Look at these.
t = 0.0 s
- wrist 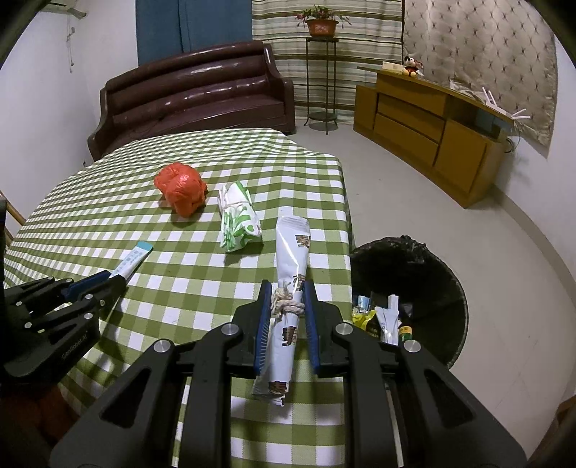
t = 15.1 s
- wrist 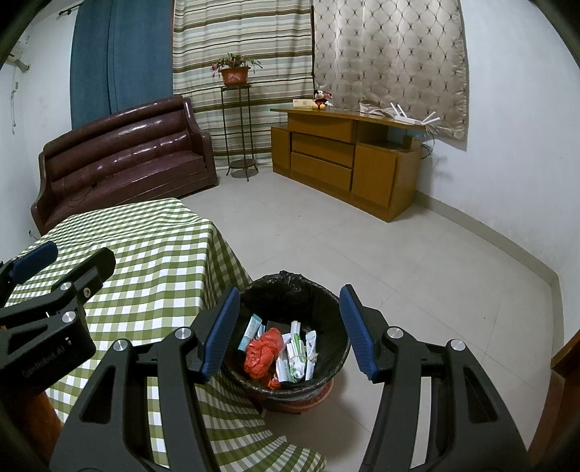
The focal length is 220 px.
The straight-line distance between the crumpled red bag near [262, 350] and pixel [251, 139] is 223.0 centimeters.
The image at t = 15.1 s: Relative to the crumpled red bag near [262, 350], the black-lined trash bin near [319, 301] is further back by 6.6 centimeters.
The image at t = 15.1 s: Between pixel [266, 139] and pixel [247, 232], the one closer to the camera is pixel [247, 232].
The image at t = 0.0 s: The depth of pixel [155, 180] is 23.8 centimeters.
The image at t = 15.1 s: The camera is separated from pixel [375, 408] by 54.7 centimeters.
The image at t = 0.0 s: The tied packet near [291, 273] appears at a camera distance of 12.1 centimeters.
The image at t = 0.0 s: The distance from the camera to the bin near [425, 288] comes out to 31.1 centimeters.
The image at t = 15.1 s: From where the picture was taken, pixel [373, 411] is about 53.7 centimeters away.
